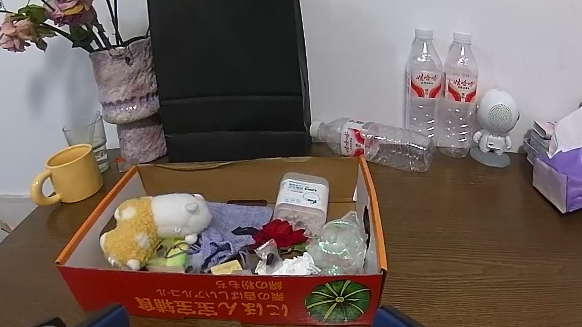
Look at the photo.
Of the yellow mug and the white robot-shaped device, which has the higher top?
The white robot-shaped device.
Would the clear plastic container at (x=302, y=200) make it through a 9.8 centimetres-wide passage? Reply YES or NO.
YES.
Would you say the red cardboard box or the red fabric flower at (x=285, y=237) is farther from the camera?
The red fabric flower.
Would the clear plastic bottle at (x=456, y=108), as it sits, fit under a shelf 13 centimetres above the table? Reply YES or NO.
NO.
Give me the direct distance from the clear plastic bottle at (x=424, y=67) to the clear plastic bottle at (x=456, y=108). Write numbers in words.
Nine centimetres.
